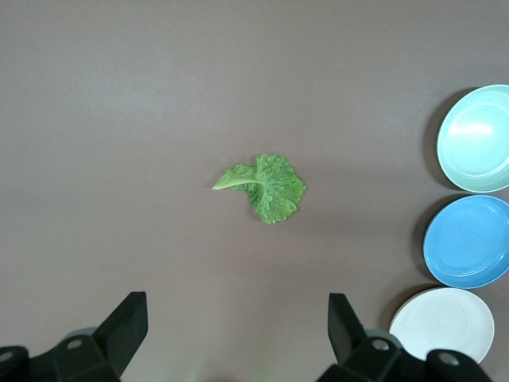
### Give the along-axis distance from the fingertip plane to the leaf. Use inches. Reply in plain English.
About 16.9 inches, forward only.

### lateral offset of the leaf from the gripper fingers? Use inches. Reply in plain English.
Probably 1.7 inches right.

